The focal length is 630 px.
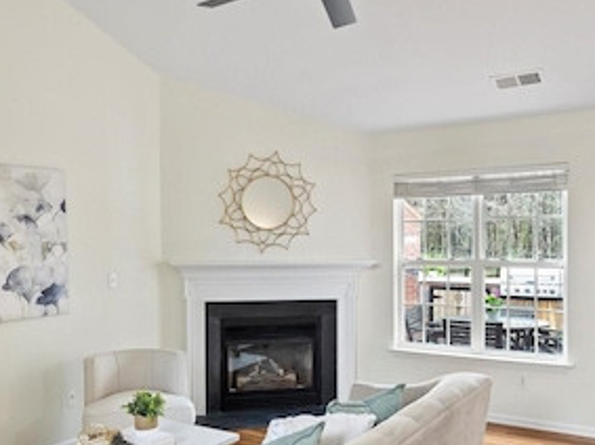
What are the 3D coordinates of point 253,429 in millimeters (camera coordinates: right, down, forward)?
(-359, 1675, 4971)

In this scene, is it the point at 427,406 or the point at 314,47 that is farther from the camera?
the point at 314,47

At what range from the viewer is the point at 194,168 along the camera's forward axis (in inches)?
204

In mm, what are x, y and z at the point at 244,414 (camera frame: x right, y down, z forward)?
(-448, 1631, 5213)

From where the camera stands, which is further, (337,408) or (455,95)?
(455,95)

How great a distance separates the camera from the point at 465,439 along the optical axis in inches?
106

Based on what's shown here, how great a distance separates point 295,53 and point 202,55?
713 mm

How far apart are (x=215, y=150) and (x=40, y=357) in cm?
213

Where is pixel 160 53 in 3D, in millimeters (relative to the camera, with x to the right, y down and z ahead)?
(-1036, -1268, 4757)

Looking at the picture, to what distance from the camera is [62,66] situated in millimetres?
4369

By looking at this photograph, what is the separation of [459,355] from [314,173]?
6.60ft

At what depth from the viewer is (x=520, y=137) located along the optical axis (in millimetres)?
5144

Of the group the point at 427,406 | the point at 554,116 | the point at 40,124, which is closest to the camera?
the point at 427,406

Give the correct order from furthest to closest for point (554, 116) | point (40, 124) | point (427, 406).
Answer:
1. point (554, 116)
2. point (40, 124)
3. point (427, 406)

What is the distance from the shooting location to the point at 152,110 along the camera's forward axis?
5076 millimetres

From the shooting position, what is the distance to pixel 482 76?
14.6 ft

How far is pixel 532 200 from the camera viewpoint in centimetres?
520

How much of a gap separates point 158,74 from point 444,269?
2.97 metres

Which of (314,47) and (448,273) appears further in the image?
(448,273)

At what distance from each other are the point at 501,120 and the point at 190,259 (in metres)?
2.79

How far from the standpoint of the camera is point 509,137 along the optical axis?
5.19 m

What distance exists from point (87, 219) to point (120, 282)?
575mm

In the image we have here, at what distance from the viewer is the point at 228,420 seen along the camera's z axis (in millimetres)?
5117
